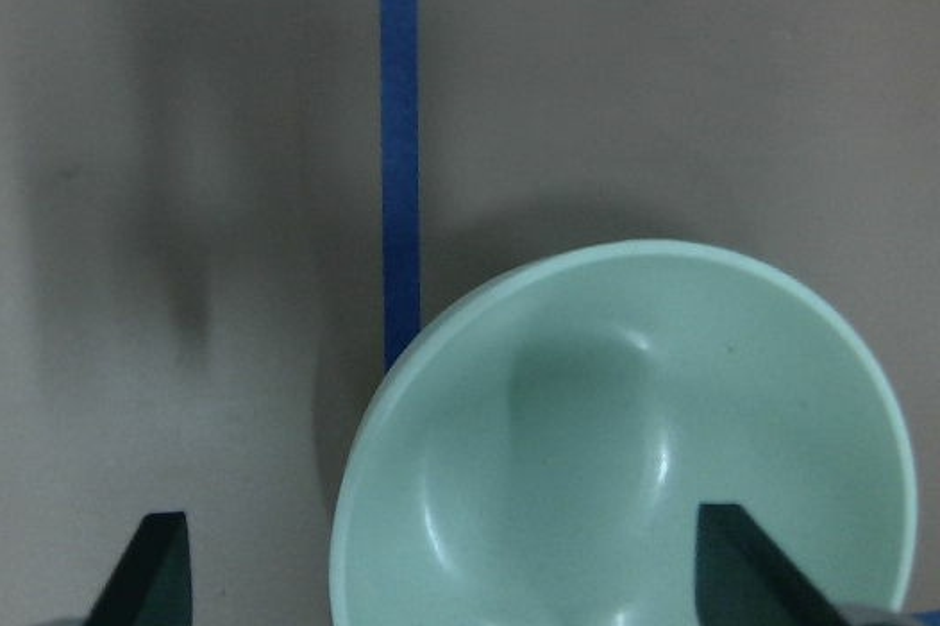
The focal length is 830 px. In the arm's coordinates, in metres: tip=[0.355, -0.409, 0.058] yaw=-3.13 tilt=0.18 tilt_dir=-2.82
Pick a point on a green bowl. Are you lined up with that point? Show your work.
Green bowl: pixel (621, 385)
Where the gripper would land: (397, 456)
Error right in the picture ≈ 0.062 m
Error up in the picture ≈ 0.011 m
Picture right, in the arm's axes = (cos(yaw), sin(yaw)) = (cos(-3.13), sin(-3.13)) = (-1.000, -0.012)
Picture up, in the arm's axes = (-sin(yaw), cos(yaw)) = (0.012, -1.000)
Move = error right × picture right + error up × picture up = 0.062 × (-1.000, -0.012) + 0.011 × (0.012, -1.000) = (-0.062, -0.012) m
Goal = tip + move = (0.355, -0.409) + (-0.062, -0.012) = (0.293, -0.421) m
Length of the move = √((-0.062)² + (-0.012)²) = 0.063 m
Lined up (within 0.02 m)? 0.063 ≥ 0.02, so no
